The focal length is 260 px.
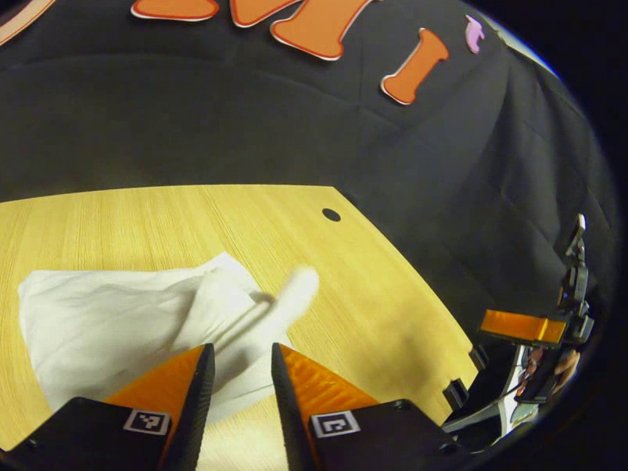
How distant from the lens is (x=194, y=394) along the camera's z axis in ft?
0.249

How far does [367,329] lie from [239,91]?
0.545 m

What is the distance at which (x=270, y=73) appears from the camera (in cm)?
37.4

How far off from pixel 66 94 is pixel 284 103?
16.47 inches

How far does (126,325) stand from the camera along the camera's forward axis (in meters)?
0.211

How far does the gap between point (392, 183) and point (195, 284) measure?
25.08 inches

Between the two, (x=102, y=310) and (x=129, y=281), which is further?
(x=129, y=281)

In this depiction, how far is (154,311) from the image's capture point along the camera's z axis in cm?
24.6

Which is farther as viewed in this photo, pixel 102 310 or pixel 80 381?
pixel 102 310

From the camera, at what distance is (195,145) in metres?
0.440

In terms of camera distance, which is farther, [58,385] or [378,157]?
[378,157]

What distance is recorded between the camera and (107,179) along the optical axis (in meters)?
0.377

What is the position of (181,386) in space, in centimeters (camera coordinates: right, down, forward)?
(-5.3, 7.7, 8.0)

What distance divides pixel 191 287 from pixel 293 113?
0.447 m

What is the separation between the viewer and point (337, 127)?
22.47 inches

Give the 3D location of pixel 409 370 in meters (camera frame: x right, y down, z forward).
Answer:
(0.200, 0.274, 0.385)

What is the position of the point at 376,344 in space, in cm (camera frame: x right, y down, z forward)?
(12.4, 21.3, 40.1)

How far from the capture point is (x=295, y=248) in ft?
1.680

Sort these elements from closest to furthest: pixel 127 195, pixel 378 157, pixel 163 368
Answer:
pixel 163 368 → pixel 127 195 → pixel 378 157

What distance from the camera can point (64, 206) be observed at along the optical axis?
0.298 m

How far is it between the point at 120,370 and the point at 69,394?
0.076 metres

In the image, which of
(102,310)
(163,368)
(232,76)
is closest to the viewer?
(163,368)

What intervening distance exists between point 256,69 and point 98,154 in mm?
353
